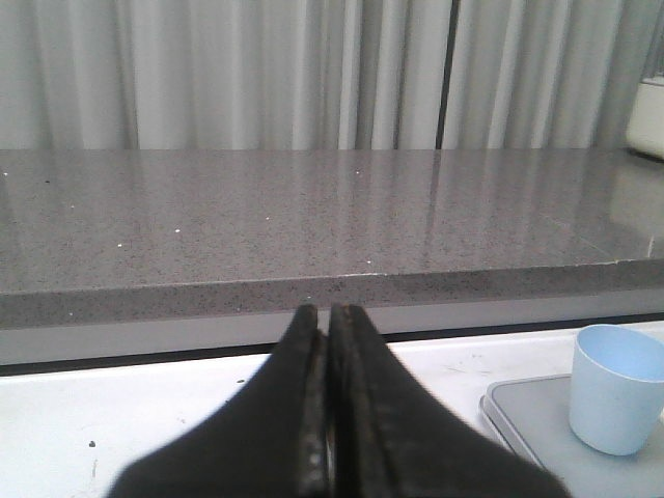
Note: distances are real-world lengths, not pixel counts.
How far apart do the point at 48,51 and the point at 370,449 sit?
1.139 metres

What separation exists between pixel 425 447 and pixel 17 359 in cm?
59.5

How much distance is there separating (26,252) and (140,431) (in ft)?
0.883

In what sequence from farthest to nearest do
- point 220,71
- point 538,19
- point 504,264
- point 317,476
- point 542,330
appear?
point 538,19 > point 220,71 > point 542,330 > point 504,264 > point 317,476

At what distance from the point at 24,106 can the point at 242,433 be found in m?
1.147

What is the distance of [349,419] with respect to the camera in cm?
8.3

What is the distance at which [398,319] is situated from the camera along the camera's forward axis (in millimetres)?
608

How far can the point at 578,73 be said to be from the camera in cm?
123.1

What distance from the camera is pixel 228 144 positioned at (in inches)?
44.04

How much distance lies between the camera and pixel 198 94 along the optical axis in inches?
42.42

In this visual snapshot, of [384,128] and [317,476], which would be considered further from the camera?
[384,128]

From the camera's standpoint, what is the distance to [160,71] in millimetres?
1016

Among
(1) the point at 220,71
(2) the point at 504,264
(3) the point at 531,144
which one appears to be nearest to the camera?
(2) the point at 504,264

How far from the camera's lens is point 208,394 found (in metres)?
0.518

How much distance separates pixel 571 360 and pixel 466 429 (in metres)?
0.596

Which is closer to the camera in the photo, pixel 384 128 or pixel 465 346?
pixel 465 346

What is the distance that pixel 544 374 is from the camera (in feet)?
1.865

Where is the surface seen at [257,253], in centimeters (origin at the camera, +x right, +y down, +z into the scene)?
(-9.1, 3.3, 61.3)

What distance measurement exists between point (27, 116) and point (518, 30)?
104.3 centimetres

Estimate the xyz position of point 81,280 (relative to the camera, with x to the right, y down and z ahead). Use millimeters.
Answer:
(-263, 57, 537)

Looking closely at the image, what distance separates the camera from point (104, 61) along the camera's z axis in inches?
39.82

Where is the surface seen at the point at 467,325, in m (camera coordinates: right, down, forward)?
(0.167, 0.123, 0.633)

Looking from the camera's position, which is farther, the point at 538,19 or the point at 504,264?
the point at 538,19
